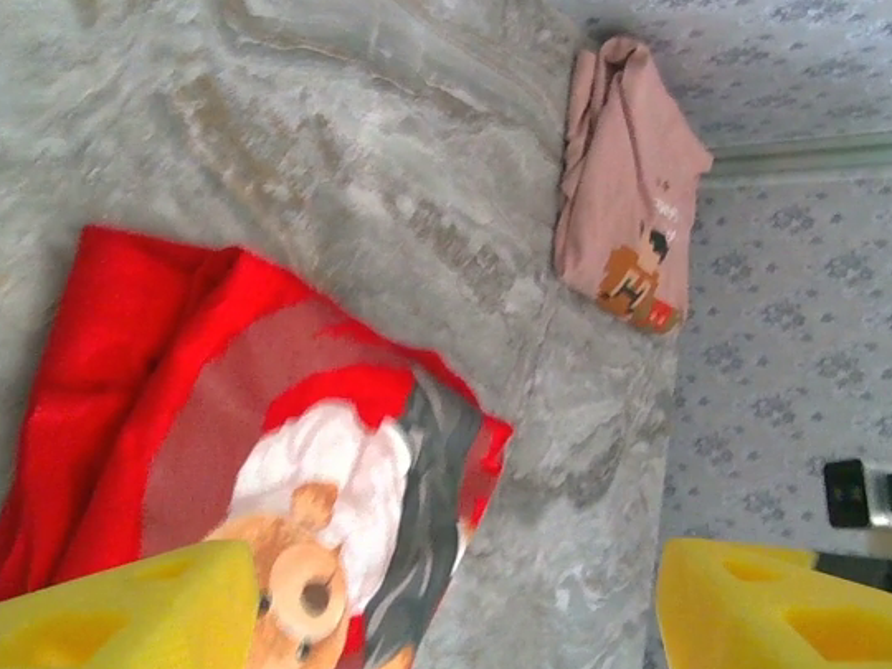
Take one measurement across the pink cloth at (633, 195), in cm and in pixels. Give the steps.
Physical size ≈ 23.3 cm
Edge pixels: (621, 318), (648, 49)
Size in the image = √((648 − 621)² + (318 − 49)²) = 270 px
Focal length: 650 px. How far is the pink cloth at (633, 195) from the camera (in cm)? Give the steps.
Depth = focal length × physical size ÷ size in the image = 650 × 23.3 ÷ 270 = 56.1 cm
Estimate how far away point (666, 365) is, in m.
0.752
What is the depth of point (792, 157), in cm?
76.1
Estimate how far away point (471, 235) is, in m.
0.449
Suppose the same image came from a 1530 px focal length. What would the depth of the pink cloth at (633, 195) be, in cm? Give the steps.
Depth = focal length × physical size ÷ size in the image = 1530 × 23.3 ÷ 270 = 132.0 cm
